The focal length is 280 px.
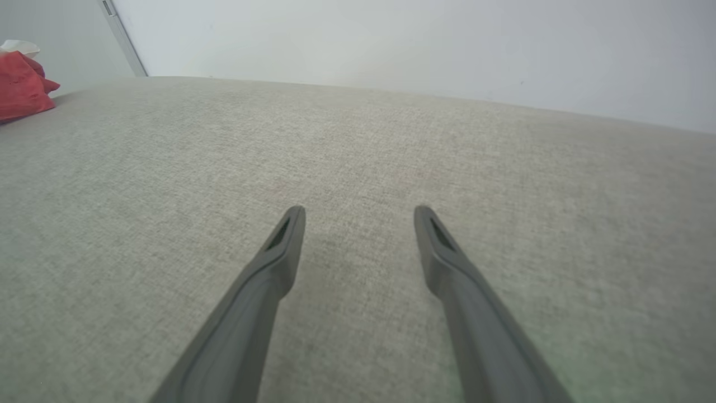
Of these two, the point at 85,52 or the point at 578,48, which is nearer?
the point at 578,48

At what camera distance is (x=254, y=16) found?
1.726 ft

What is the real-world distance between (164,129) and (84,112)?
0.446 feet

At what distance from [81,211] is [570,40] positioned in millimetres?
525

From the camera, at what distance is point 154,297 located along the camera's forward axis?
0.099m

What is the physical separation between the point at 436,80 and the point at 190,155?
0.403 m

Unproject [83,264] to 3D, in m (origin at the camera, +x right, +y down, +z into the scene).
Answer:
(-0.118, 0.029, 0.112)

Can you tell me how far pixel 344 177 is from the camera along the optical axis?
0.148m

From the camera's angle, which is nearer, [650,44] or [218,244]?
[218,244]

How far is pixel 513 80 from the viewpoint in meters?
0.405

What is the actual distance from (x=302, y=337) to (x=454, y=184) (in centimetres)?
9.9

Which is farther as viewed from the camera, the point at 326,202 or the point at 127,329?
the point at 326,202

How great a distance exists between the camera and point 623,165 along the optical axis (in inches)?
5.82

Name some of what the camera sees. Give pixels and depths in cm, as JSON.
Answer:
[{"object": "pale wall", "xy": [392, 38], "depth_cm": 44.4}]

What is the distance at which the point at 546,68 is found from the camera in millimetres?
379

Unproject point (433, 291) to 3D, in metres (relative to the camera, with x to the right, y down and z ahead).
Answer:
(0.024, 0.029, 0.086)

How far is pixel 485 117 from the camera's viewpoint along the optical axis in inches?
8.23

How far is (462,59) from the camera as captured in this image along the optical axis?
0.417 meters
